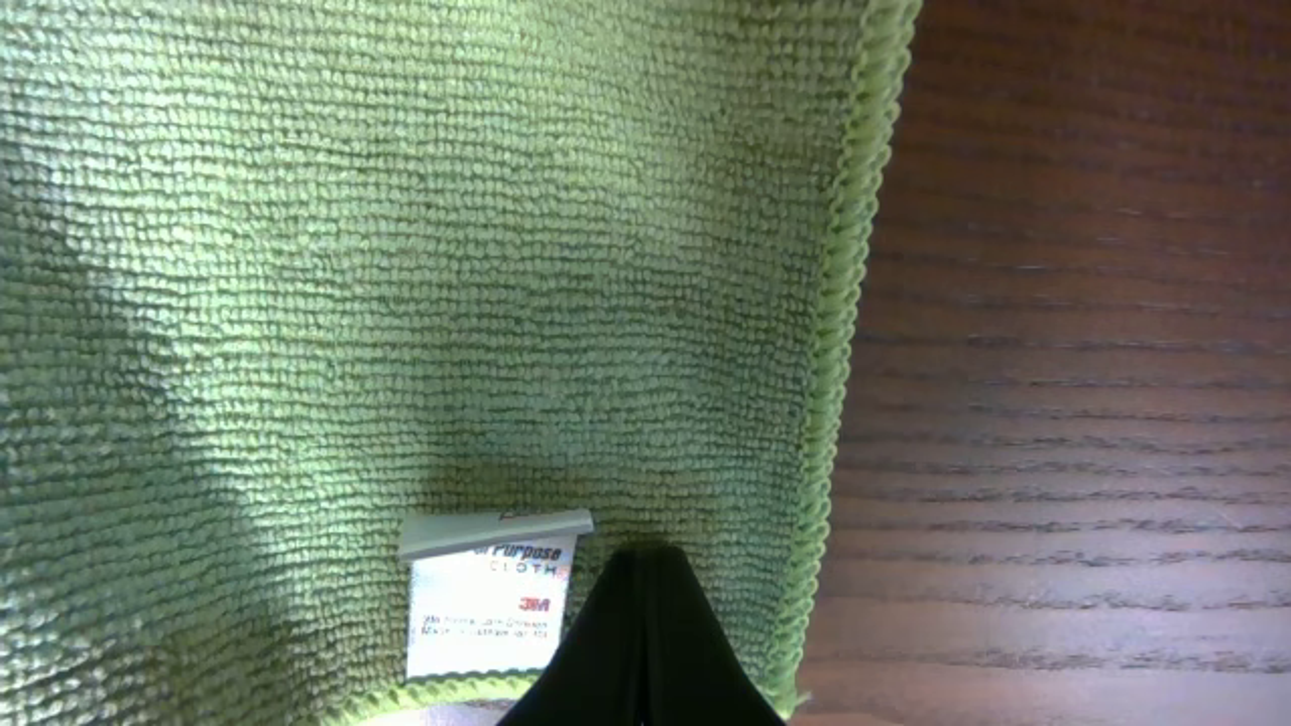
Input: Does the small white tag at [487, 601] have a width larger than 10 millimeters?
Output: yes
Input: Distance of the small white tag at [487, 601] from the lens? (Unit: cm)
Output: Maybe 9 centimeters.
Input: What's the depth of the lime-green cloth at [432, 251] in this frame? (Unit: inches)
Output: Close to 3 inches.
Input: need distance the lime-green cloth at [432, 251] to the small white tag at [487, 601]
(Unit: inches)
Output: 2 inches
